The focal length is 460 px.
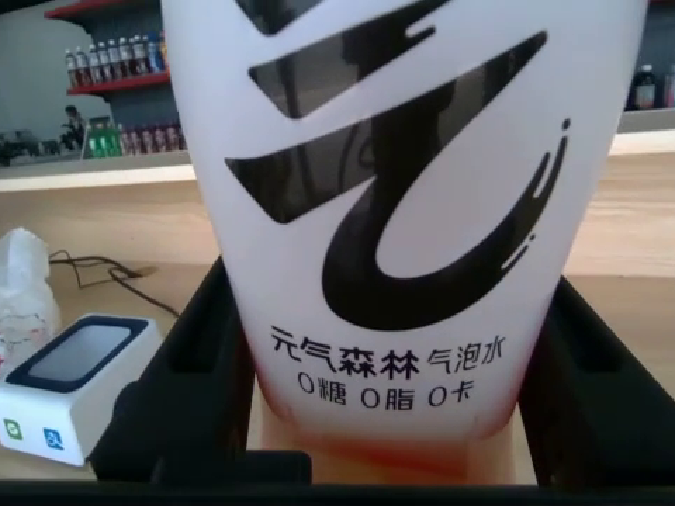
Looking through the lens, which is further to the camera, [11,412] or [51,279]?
[51,279]

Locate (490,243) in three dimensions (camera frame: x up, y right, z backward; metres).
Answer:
(0.001, 0.021, -0.064)

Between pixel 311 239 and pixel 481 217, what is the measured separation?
0.02 meters

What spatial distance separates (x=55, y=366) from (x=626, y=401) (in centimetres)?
42.8

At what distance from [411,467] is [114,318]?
40.9 cm

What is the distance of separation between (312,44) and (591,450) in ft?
0.22

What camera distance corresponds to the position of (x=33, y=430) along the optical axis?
356 millimetres

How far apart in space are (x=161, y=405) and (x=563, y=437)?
66 mm

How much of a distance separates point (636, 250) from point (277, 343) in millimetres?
513

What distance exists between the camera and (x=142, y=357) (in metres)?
0.40

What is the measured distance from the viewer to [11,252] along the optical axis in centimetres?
61.8

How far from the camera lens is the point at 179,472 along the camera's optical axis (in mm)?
64

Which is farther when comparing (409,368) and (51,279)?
(51,279)

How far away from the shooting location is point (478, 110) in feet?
0.17

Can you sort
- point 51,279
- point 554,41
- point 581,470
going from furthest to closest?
point 51,279 → point 581,470 → point 554,41

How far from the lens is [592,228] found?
486 millimetres

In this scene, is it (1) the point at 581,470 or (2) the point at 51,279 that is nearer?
(1) the point at 581,470

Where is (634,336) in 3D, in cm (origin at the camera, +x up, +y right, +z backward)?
(-7.3, 26.0, -40.2)

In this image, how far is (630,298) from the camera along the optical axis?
0.46 metres

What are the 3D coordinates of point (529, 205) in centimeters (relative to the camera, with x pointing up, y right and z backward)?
(0.6, 2.6, -6.2)

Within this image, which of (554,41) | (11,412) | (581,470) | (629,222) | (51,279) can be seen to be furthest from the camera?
(51,279)

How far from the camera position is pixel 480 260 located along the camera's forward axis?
6.5 centimetres

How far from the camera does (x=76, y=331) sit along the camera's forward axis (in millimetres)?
430
